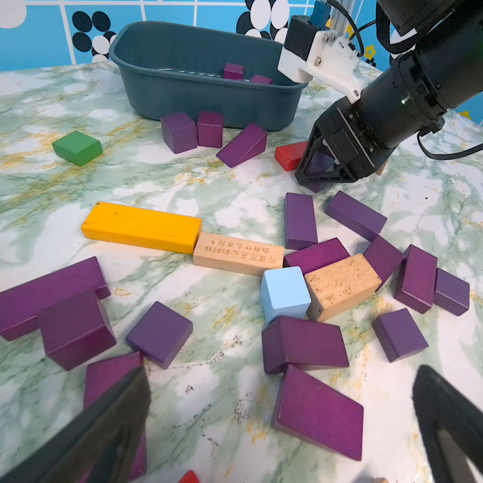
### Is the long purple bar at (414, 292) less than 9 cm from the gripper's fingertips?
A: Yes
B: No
B

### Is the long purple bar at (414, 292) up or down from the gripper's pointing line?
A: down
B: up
A

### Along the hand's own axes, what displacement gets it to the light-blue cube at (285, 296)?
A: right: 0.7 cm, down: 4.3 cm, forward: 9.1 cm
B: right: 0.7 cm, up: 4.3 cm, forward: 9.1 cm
A

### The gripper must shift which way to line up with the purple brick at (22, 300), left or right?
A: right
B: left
B

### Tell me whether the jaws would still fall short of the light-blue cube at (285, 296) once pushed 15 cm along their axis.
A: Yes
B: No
B

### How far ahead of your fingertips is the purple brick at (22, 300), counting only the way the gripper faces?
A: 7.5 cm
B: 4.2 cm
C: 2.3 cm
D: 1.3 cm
A

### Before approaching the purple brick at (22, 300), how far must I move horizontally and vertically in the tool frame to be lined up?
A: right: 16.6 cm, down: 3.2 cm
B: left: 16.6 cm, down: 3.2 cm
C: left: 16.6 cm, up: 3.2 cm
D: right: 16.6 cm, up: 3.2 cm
B

